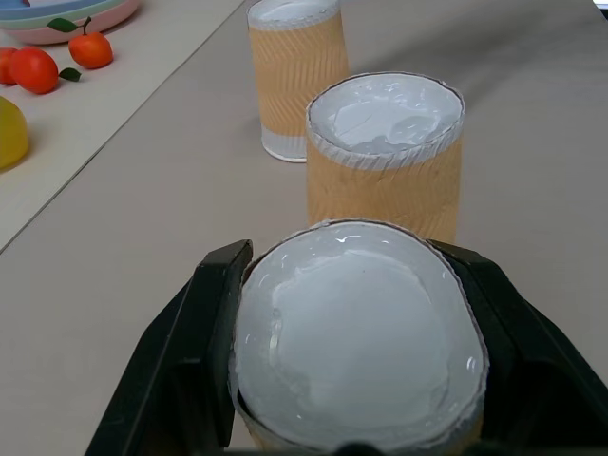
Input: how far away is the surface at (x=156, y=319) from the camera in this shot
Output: 6.9 centimeters.
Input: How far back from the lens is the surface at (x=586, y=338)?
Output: 14.6 centimeters.
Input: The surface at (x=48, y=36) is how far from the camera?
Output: 47.2 centimeters.
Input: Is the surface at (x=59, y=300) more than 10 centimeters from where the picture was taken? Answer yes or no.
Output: Yes.
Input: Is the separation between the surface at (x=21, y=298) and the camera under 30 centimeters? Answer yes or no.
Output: Yes.
